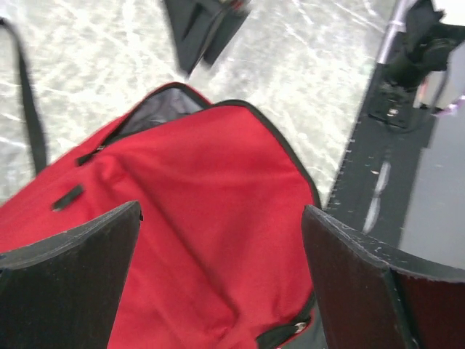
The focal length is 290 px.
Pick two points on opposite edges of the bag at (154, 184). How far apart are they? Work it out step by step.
Physical size ≈ 33.5 cm
Opposite edges: (29, 184), (314, 185)
Size in pixels = √((314 - 29)² + (185 - 184)²) = 285 px
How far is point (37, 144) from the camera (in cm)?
45.4
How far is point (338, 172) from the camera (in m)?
0.453
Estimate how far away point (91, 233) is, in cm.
9.9
